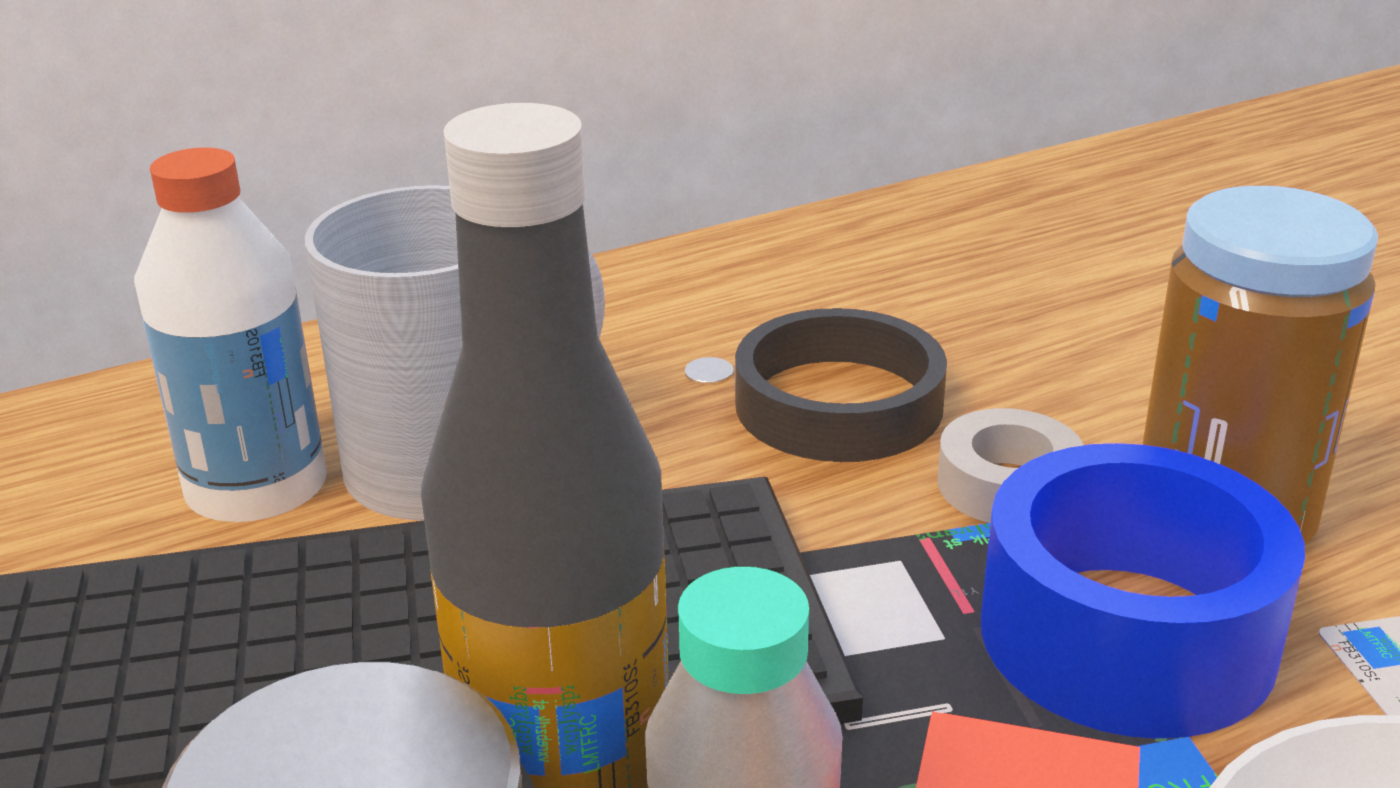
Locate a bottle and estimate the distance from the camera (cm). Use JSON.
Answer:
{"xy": [543, 470], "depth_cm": 35.5}

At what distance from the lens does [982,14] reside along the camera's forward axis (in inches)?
39.68

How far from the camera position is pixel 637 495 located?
0.370 m

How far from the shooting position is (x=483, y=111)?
345mm

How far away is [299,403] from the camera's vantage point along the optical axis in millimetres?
602

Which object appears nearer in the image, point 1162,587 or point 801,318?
point 1162,587

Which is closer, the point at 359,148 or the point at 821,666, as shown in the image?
the point at 821,666

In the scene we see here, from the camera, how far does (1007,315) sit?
2.449 ft

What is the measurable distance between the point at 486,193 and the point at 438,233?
1.010ft

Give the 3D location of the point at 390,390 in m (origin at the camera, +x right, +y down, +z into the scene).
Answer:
(-0.116, -0.001, 0.578)

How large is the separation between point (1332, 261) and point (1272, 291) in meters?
0.021

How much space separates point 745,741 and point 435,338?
0.261 meters

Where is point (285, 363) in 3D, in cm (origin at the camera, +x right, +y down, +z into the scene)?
(-15.9, -1.2, 58.9)

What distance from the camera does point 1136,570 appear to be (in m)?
0.570

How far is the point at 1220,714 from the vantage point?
496 mm

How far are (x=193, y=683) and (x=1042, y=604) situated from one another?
10.88 inches

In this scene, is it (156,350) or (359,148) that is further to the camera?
(359,148)

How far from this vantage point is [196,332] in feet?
1.853
